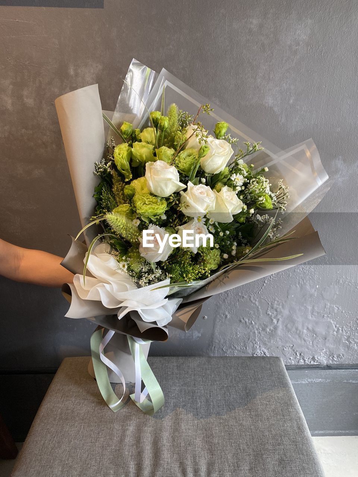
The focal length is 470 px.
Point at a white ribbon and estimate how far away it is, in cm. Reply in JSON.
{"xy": [112, 364], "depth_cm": 89.9}
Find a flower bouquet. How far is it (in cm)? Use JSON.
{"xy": [172, 217], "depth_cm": 77.4}
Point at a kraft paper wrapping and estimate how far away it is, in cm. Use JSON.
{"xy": [86, 182], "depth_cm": 78.7}
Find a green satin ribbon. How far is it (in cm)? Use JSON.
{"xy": [144, 373], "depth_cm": 89.7}
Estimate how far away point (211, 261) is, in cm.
77.9
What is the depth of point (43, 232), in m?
1.101
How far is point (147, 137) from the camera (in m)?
0.770
